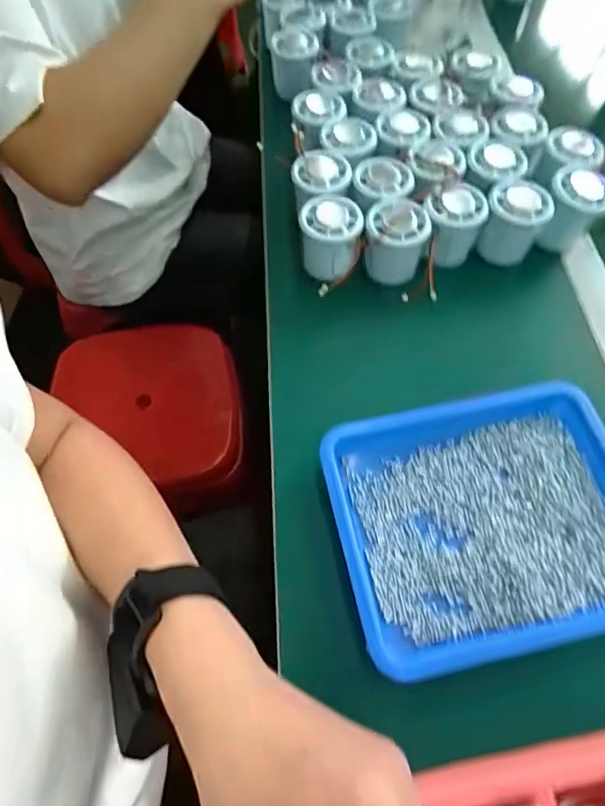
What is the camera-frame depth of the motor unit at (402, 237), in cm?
45.6
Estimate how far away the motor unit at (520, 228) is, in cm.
47.0
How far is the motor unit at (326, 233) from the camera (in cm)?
45.6
